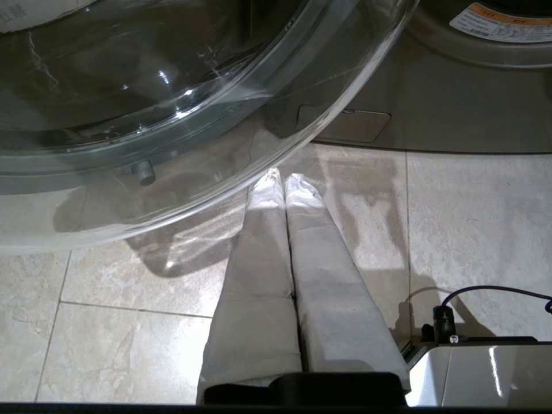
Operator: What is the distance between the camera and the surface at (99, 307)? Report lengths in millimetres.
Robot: 688mm
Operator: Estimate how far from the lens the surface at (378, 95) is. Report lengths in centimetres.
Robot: 66.0cm
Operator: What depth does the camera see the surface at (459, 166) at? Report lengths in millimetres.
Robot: 855mm
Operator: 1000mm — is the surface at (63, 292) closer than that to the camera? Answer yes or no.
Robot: Yes
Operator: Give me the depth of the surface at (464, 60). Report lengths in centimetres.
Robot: 56.8cm
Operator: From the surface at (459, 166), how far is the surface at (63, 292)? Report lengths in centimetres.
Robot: 87.1cm
